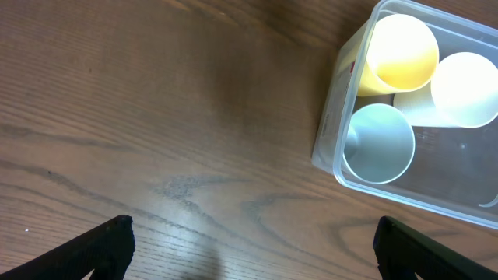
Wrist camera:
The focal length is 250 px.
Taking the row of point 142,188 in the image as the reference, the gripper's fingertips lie below it.
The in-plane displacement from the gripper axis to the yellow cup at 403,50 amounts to 0.162 m to the right and 0.041 m up.
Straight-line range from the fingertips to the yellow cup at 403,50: 0.269 m.
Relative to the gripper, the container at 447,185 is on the right.
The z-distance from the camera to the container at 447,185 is 0.342 m.
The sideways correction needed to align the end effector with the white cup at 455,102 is 0.207 m to the right.
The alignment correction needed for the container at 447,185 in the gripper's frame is 0.268 m to the right and 0.134 m down.
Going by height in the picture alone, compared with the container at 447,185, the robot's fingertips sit lower.
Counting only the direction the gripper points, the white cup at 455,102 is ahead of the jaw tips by 0.173 m.
